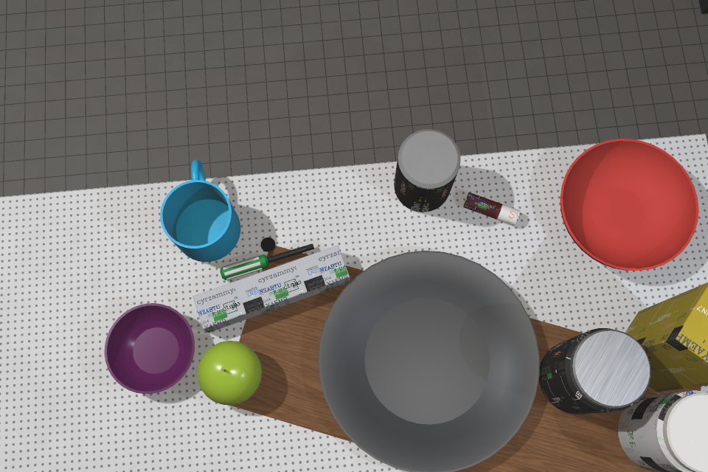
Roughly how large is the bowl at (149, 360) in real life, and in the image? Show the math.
Physical size ≈ 10.8 cm
Edge pixels: (149, 303), (149, 393)
Size in the image = 393 - 303 = 90 px
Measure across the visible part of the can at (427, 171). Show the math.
Physical size ≈ 7.0 cm
Edge pixels: (397, 161), (454, 180)
Size in the image = √((454 - 397)² + (180 - 161)²) = 60 px
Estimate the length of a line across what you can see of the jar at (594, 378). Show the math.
Physical size ≈ 8.8 cm
Edge pixels: (591, 329), (597, 412)
Size in the image = √((597 - 591)² + (412 - 329)²) = 83 px
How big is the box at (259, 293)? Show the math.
Physical size ≈ 18.8 cm
Edge pixels: (198, 315), (345, 263)
Size in the image = √((345 - 198)² + (315 - 263)²) = 156 px
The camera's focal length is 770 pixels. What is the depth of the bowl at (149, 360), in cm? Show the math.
Distance = focal length × physical size / size in the image = 770 × 10.8 / 90 = 92.4 cm
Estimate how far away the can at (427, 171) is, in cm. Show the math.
Distance = focal length × physical size / size in the image = 770 × 7.0 / 60 = 89.8 cm
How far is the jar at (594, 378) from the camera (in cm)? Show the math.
Distance = focal length × physical size / size in the image = 770 × 8.8 / 83 = 81.6 cm
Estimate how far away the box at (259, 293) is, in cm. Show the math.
Distance = focal length × physical size / size in the image = 770 × 18.8 / 156 = 92.8 cm
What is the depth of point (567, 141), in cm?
190.2
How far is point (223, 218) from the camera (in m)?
1.001
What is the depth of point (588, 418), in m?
0.941
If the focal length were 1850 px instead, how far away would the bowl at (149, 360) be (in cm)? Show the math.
Distance = focal length × physical size / size in the image = 1850 × 10.8 / 90 = 222.0 cm
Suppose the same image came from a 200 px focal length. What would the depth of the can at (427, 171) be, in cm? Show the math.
Distance = focal length × physical size / size in the image = 200 × 7.0 / 60 = 23.3 cm
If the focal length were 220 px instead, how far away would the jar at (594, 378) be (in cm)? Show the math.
Distance = focal length × physical size / size in the image = 220 × 8.8 / 83 = 23.3 cm
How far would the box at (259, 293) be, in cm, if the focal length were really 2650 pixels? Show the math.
Distance = focal length × physical size / size in the image = 2650 × 18.8 / 156 = 319.4 cm
